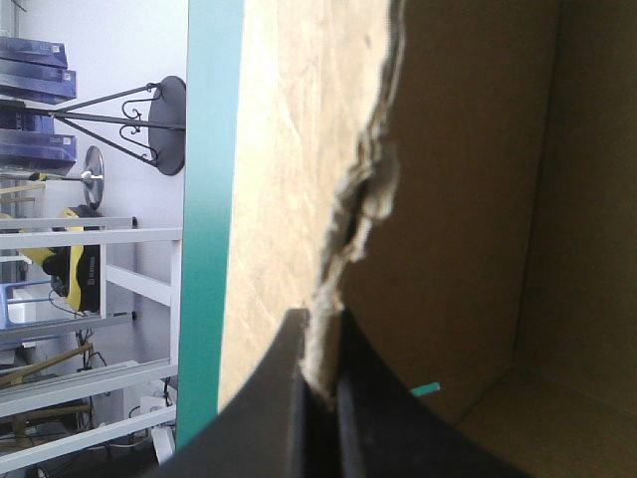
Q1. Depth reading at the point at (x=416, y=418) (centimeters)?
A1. 7.1 centimeters

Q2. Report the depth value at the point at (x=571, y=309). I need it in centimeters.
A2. 24.2 centimeters

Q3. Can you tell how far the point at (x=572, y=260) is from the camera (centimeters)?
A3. 24.1 centimeters

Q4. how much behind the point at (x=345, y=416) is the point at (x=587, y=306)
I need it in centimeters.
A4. 16.3 centimeters

